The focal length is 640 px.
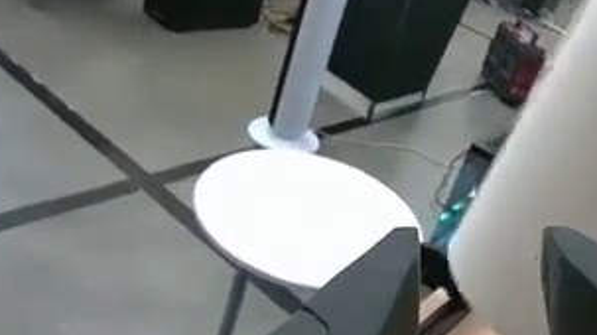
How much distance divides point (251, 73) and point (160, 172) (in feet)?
3.42

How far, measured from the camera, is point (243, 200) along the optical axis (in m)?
1.11

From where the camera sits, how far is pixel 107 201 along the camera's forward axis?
2158 millimetres

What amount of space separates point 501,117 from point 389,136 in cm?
95.3

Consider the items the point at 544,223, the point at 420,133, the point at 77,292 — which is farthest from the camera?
the point at 420,133

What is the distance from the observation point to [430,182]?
2.79 m

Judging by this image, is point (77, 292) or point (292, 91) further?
point (292, 91)

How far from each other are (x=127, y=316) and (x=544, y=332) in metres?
1.55

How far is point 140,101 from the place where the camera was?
2.76 meters

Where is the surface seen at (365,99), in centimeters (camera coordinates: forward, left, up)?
(336.8, -36.1, 35.9)

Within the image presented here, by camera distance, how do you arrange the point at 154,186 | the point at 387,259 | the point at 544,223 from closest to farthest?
the point at 387,259 < the point at 544,223 < the point at 154,186

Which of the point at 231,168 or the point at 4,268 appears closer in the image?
the point at 231,168

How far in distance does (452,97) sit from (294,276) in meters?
2.95

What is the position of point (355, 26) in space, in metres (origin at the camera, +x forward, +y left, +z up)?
(3.176, -0.290, 0.702)

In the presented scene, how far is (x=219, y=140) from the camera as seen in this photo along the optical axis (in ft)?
8.66

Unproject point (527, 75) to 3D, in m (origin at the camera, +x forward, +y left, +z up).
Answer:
(3.842, -1.440, 0.580)

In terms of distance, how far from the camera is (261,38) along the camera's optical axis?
12.140 ft

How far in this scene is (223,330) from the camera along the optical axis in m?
1.23

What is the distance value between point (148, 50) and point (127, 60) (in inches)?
6.69

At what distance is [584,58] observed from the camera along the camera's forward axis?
0.982ft

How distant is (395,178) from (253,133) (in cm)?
62.6

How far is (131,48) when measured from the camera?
10.458 ft

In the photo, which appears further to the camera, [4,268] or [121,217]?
[121,217]
